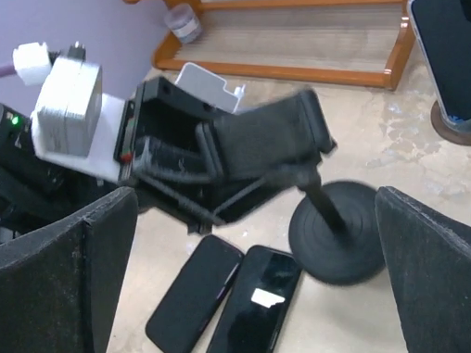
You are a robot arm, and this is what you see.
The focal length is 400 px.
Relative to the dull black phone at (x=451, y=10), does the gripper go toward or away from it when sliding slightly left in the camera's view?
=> away from
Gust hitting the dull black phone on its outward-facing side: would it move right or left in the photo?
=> left
